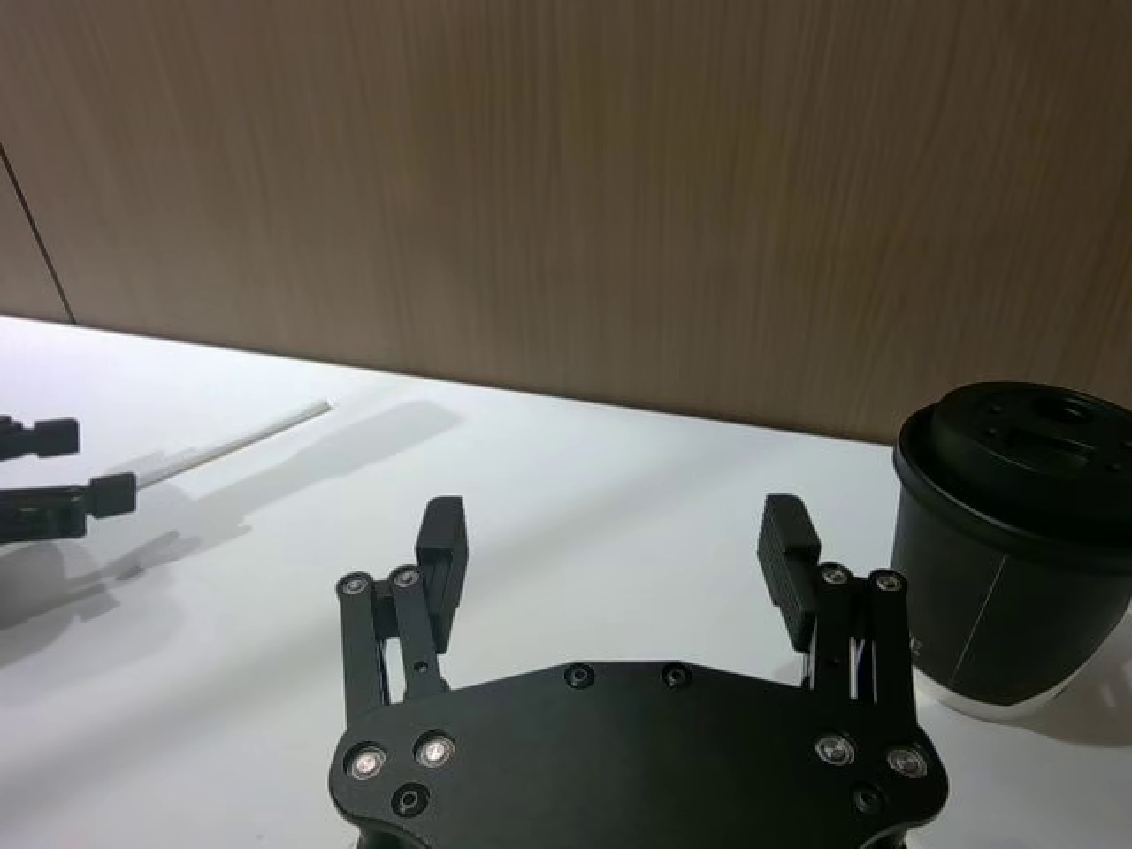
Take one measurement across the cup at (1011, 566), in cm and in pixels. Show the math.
True span ≈ 11.8 cm
Edge pixels: (1011, 382), (1011, 715)
Span in the image = 715 − 382 = 333 px
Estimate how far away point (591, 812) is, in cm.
10.1
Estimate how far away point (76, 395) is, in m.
0.496
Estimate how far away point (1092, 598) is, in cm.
20.3
